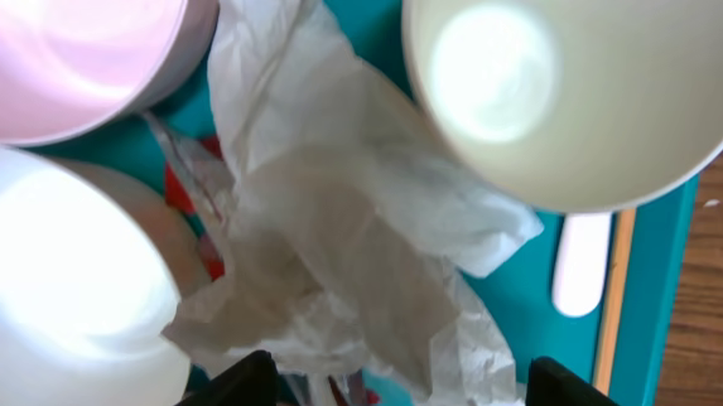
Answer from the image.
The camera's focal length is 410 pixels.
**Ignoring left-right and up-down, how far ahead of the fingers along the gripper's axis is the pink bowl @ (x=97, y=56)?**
9.7 cm

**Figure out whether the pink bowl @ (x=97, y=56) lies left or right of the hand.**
left

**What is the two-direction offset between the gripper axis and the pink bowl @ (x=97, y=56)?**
left: 11.7 cm; up: 6.3 cm

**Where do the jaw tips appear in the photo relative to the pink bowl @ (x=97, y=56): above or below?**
below

